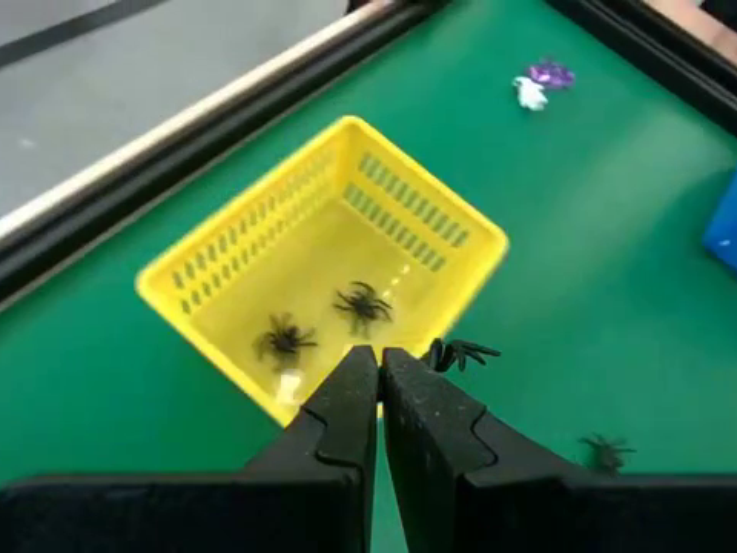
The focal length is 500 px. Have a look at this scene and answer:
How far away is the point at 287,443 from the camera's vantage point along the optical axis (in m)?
0.064

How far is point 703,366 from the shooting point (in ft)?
1.118

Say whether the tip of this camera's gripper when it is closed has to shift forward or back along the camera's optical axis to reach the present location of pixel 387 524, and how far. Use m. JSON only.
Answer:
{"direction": "forward", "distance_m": 0.128}

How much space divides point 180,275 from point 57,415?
0.087 m

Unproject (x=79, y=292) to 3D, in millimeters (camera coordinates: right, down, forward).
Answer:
(-150, 8, 246)

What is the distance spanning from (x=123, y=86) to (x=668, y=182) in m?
1.360

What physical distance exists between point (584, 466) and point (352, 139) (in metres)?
0.223

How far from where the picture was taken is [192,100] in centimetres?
136.0

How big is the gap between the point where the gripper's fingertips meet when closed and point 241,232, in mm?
158

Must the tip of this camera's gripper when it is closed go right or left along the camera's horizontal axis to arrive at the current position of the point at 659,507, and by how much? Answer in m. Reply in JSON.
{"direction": "right", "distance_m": 0.018}

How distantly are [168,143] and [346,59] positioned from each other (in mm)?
153

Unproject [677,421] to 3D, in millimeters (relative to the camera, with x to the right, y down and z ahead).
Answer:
(188, 89, 314)

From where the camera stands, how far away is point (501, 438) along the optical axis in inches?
2.65

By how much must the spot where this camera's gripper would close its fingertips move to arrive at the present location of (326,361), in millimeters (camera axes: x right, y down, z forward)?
(-25, 25, 152)

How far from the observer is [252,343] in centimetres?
25.5

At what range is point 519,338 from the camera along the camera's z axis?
12.17 inches

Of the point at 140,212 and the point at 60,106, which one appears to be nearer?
the point at 140,212

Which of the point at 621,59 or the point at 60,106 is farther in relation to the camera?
the point at 60,106

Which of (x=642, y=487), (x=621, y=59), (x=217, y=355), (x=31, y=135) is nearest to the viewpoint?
(x=642, y=487)

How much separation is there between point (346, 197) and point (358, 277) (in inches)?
2.05

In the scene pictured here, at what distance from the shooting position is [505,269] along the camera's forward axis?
1.086 feet

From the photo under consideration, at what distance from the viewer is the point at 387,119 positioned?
36.4 centimetres

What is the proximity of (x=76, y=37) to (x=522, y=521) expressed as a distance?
1.722 m

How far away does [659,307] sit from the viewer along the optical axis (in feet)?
1.160

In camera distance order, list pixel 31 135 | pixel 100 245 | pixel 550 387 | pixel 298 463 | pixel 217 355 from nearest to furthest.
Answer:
pixel 298 463, pixel 217 355, pixel 100 245, pixel 550 387, pixel 31 135

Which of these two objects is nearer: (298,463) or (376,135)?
(298,463)

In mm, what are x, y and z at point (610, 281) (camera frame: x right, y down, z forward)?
(165, 4, 352)
